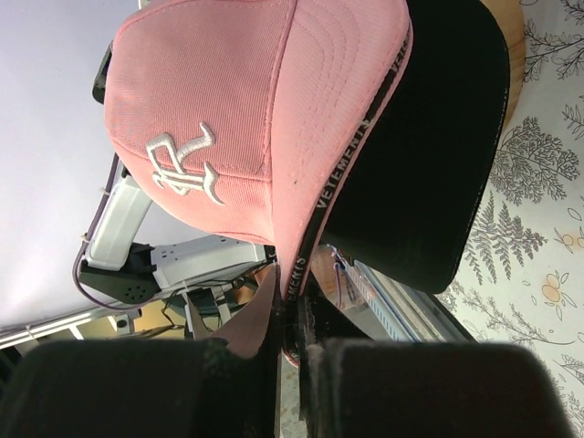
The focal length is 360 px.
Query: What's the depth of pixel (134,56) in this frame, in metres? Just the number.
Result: 0.179
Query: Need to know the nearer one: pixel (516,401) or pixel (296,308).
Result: pixel (516,401)
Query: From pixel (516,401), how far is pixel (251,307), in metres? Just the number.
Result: 0.075
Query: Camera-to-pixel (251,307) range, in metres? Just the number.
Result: 0.098
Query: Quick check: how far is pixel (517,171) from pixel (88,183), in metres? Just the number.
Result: 0.894
